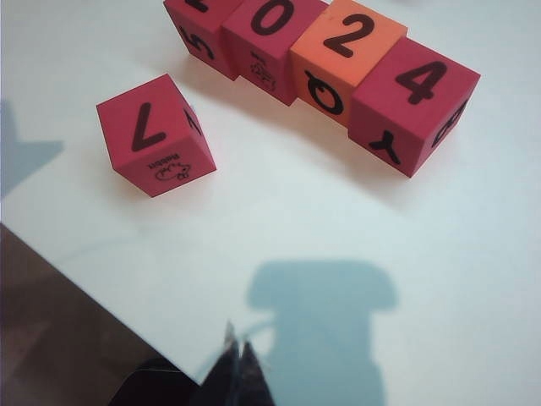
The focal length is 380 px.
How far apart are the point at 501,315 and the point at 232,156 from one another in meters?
0.193

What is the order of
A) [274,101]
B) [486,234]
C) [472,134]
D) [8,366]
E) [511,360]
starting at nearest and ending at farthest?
[511,360] → [486,234] → [472,134] → [274,101] → [8,366]

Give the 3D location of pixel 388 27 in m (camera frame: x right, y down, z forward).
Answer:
(0.067, -0.104, 0.230)

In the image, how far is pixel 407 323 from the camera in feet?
0.721

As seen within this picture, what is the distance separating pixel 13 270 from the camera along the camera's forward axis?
112.1 centimetres

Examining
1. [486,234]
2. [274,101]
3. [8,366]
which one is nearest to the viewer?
[486,234]

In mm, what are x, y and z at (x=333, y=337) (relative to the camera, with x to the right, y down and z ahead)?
(34, 78, 223)

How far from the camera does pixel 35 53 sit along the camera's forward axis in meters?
0.343

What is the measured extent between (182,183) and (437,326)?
0.185 metres

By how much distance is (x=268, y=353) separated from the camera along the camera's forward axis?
0.226 m

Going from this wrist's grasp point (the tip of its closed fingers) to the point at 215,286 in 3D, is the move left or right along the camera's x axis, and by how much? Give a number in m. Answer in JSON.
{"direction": "left", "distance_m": 0.029}

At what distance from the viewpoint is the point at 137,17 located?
338mm

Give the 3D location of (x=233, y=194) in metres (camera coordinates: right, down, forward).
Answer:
(-0.029, -0.005, 0.265)

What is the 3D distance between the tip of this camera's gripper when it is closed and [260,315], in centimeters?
14.2

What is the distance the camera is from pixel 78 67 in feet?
1.078

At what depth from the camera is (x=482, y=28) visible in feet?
0.914

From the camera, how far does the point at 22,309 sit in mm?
1075

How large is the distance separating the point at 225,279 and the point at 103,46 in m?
0.233

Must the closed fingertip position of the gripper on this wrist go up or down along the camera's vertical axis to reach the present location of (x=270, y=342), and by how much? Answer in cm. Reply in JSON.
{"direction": "down", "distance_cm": 4.6}

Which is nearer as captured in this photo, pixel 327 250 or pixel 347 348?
pixel 347 348

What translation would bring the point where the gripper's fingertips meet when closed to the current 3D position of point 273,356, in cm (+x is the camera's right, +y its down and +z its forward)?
(0.8, 5.3, 12.9)

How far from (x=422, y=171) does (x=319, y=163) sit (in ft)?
0.217

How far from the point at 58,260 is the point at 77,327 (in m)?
0.901

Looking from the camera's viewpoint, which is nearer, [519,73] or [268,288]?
[268,288]

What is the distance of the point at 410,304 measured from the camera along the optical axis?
22.3 cm

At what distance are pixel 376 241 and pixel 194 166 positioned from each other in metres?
0.128
